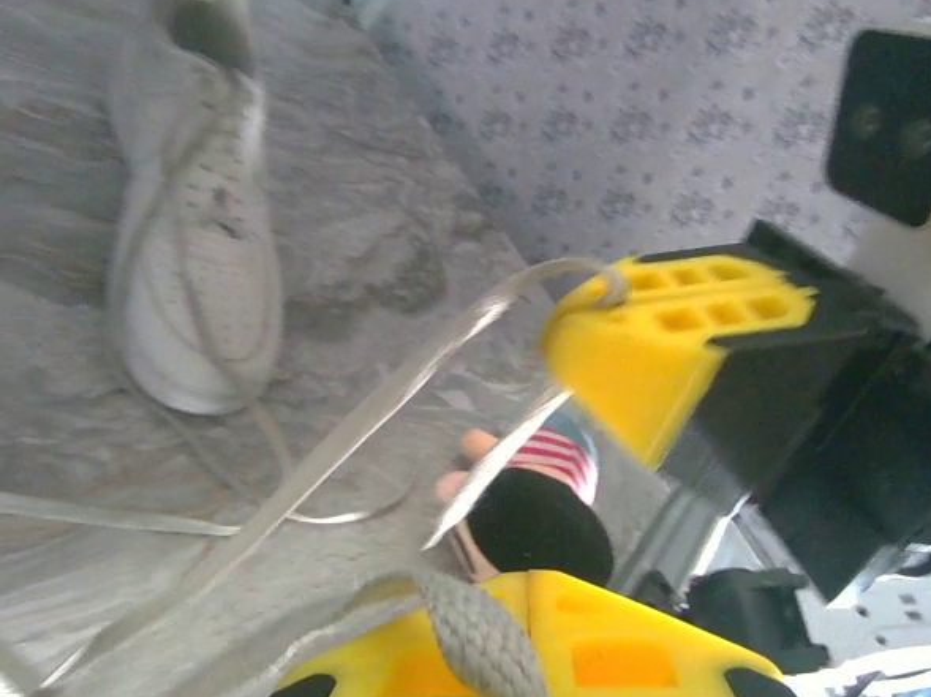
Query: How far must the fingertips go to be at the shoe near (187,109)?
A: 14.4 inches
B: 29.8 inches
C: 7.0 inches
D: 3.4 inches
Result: A
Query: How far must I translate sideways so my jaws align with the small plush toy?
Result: Right: 0.4 inches
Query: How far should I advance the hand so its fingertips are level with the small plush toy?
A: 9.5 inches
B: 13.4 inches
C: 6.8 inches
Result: A
